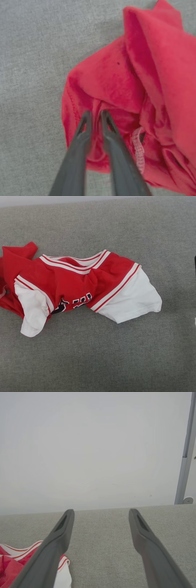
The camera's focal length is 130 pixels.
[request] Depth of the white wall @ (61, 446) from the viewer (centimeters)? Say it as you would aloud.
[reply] Forty-nine centimetres.
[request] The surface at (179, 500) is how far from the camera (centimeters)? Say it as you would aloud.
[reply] Sixty-two centimetres.
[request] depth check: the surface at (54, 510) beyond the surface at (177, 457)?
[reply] Yes.
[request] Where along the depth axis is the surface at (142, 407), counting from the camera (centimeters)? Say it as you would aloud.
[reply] Forty-three centimetres.
